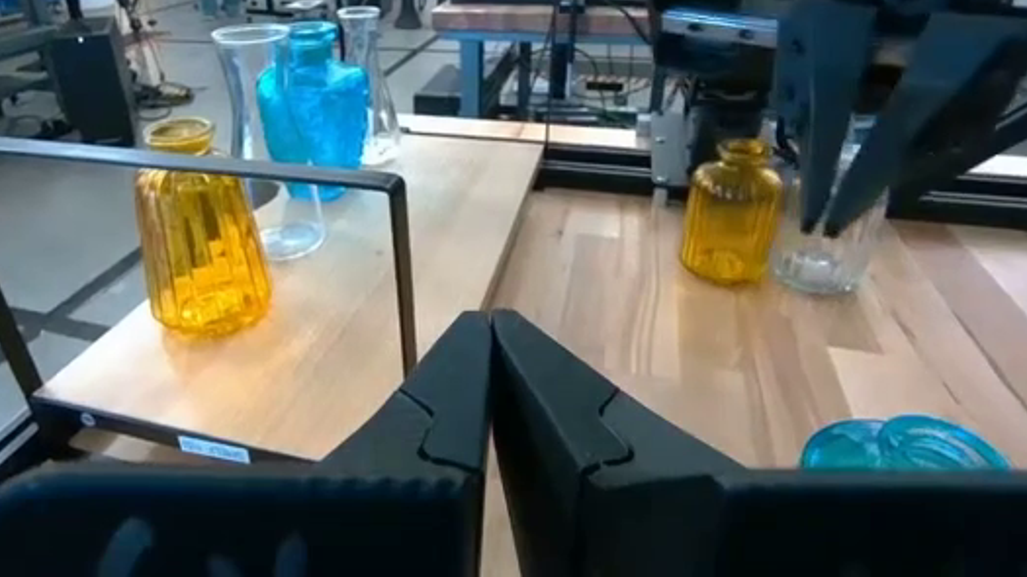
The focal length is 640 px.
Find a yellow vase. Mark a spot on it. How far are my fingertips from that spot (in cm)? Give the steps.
Where the fingertips would meet: at (495, 341), depth ≈ 11.0 cm
Yellow vase: at (738, 188), depth ≈ 43.5 cm
Ahead = object depth - fingertip depth = 43.5 - 11.0 = 32.5 cm
Right of the fingertips ≈ 19.8 cm
Down from the fingertips ≈ -4.8 cm
Straight-line distance = √(ahead² + right² + down²) = √(32.5² + 19.8² + (-4.8)²) = 38.4 cm
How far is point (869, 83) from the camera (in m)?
0.225
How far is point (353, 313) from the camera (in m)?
0.371
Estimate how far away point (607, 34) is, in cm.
150.7
